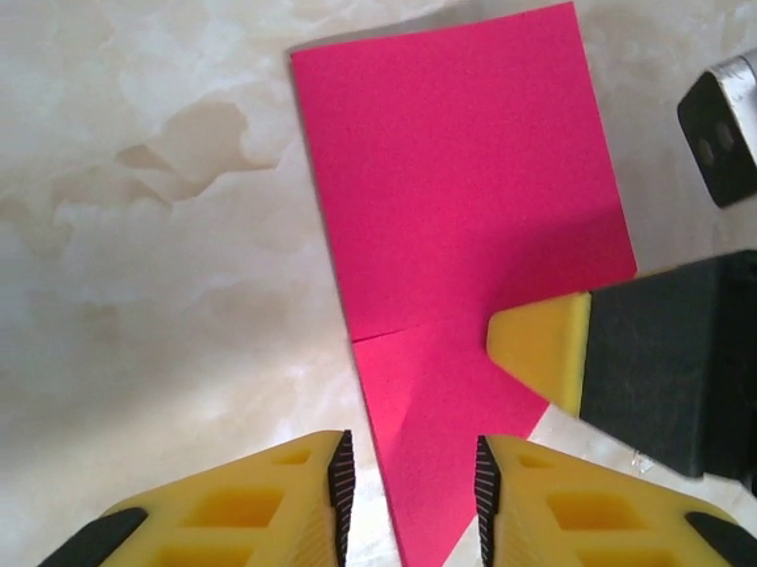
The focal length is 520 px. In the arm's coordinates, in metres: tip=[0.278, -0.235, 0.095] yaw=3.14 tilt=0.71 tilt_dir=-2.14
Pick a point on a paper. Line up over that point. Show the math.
Paper: at (463, 172)
Going straight down, the gripper lands at: (308, 402)
Offset right in the image: about 0.051 m
Offset up in the image: about 0.081 m
Image right, in the arm's axes = (cos(yaw), sin(yaw)) = (cos(3.14), sin(3.14)) = (-1.000, 0.002)
Image up, in the arm's axes = (-sin(yaw), cos(yaw)) = (-0.002, -1.000)
Move = offset right * image right + offset up * image up = 0.051 * (-1.000, 0.002) + 0.081 * (-0.002, -1.000) = (-0.051, -0.081) m
Goal = tip + move = (0.278, -0.235) + (-0.051, -0.081) = (0.227, -0.316) m
Distance to move = sqrt((-0.051)^2 + (-0.081)^2) = 0.096 m
Lined up already (within 0.02 m)? 0.096 >= 0.02, so no
